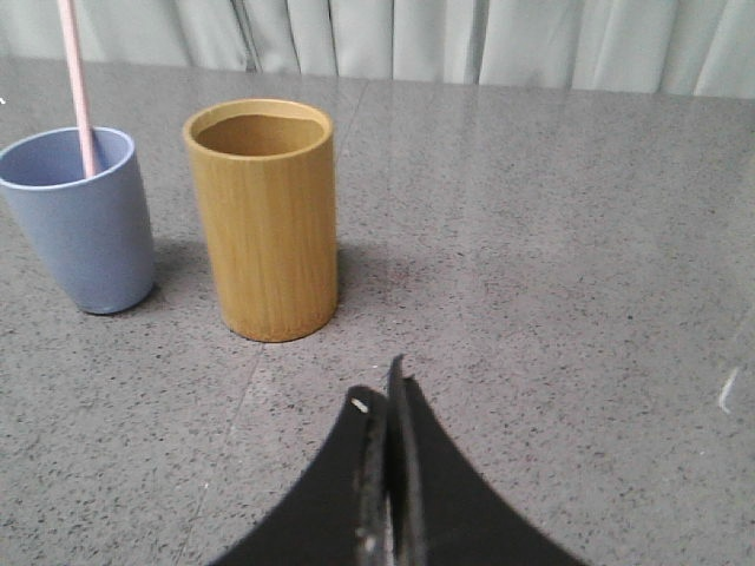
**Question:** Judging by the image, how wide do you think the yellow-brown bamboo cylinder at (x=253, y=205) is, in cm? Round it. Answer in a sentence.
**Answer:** The real-world width of the yellow-brown bamboo cylinder at (x=253, y=205) is close to 7 centimeters.

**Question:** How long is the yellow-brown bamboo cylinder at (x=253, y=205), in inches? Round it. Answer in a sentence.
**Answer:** Based on the photo, the length of the yellow-brown bamboo cylinder at (x=253, y=205) is estimated at 6 inches.

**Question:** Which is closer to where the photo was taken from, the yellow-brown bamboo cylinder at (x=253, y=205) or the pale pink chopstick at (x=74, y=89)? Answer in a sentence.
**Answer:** Looking at the yellow-brown bamboo cylinder at (x=253, y=205) and the pale pink chopstick at (x=74, y=89), what sits nearer the lens is the yellow-brown bamboo cylinder.

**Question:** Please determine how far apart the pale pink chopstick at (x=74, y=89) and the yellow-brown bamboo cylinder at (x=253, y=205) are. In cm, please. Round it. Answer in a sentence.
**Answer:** In the real scene, the pale pink chopstick at (x=74, y=89) and the yellow-brown bamboo cylinder at (x=253, y=205) are separated by 15 centimeters, point to point.

